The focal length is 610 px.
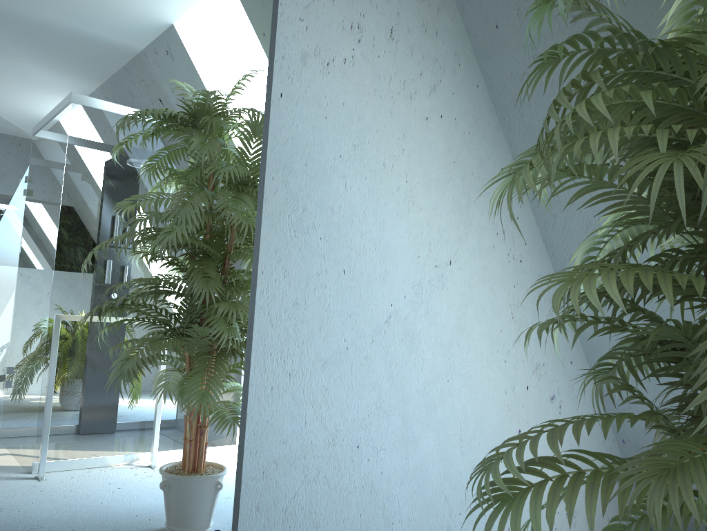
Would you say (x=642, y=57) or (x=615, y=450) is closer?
(x=642, y=57)

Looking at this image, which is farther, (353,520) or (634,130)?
(353,520)

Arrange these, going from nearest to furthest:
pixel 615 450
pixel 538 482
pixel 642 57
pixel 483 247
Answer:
pixel 538 482
pixel 642 57
pixel 483 247
pixel 615 450

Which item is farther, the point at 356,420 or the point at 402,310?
the point at 402,310

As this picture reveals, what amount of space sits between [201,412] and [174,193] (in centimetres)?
55

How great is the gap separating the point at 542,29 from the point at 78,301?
5.29 feet

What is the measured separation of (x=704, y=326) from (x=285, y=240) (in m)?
1.10

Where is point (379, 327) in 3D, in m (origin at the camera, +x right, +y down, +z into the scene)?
(0.08, 0.19, 1.88)

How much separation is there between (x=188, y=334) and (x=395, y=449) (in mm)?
783

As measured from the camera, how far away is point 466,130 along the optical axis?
7.09ft

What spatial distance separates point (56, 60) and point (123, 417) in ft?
2.66

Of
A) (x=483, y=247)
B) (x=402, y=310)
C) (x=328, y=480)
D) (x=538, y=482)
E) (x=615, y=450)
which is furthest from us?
(x=615, y=450)

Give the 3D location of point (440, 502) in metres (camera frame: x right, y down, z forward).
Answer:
(0.29, 0.78, 2.03)

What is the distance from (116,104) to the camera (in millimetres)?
1419

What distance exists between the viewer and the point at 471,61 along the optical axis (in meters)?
2.19

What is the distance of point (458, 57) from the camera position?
84.4 inches

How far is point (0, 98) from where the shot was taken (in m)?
1.27

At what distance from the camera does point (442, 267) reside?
2.07 meters

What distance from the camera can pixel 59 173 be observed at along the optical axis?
1.34 m

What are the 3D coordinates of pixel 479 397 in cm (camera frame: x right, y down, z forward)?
(45, 47, 217)

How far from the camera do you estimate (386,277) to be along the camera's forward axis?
1.91 meters

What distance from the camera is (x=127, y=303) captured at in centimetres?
142

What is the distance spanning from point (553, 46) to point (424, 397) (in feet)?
3.85
